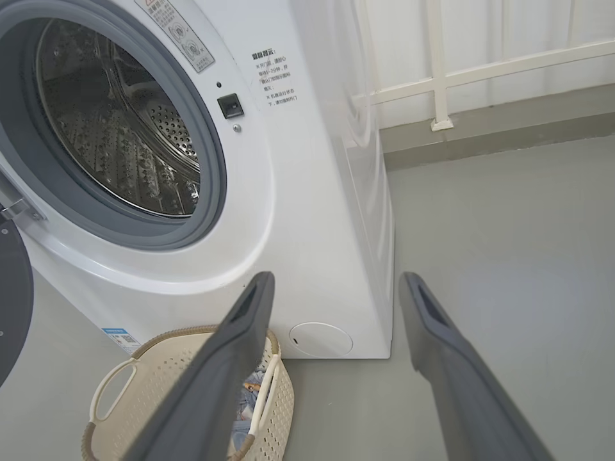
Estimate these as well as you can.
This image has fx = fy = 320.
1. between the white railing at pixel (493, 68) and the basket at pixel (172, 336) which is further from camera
The white railing.
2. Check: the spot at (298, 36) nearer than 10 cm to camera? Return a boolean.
False
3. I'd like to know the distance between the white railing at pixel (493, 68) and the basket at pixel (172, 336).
Approximately 107.3 cm.
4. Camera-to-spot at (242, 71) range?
Approximately 28.6 cm.
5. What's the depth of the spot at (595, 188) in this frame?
Approximately 68.1 cm.
